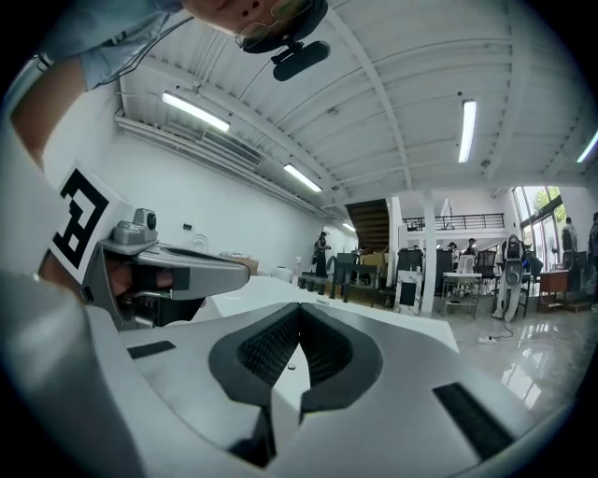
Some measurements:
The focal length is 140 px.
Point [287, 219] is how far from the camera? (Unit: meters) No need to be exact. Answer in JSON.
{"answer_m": 4.2}

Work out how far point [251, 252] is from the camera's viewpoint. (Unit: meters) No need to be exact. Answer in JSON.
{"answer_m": 3.4}

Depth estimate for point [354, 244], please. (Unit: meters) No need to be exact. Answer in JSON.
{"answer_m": 5.9}

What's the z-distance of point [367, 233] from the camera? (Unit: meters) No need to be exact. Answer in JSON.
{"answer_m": 4.6}

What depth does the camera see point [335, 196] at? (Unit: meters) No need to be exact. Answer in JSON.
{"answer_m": 4.1}

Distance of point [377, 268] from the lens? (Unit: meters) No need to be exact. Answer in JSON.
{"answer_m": 2.6}

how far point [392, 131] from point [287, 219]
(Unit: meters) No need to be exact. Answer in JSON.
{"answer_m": 3.4}

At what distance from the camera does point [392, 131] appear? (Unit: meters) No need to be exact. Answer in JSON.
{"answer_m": 1.7}

